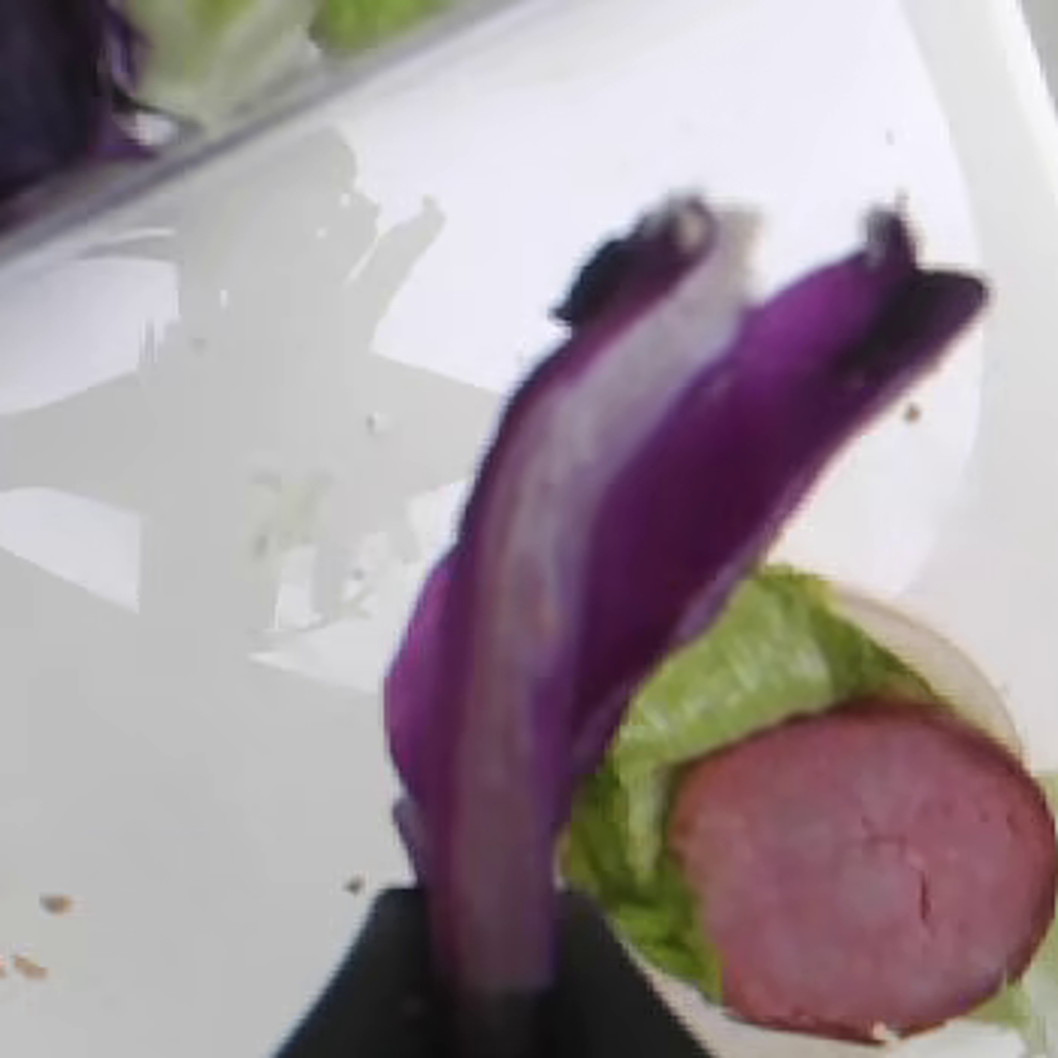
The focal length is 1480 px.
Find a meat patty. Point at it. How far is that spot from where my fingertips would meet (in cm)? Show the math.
Where the fingertips would meet: at (489, 998), depth ≈ 12.1 cm
Meat patty: at (869, 847), depth ≈ 23.3 cm
Forward = object depth - fingertip depth = 23.3 - 12.1 = 11.2 cm
Right of the fingertips ≈ 6.1 cm
Down from the fingertips ≈ 0.2 cm
Total distance = √(forward² + right² + down²) = √(11.2² + 6.1² + 0.2²) = 12.8 cm
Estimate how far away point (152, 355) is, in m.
0.223
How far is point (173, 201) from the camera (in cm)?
21.7
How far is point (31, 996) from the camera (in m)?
0.251
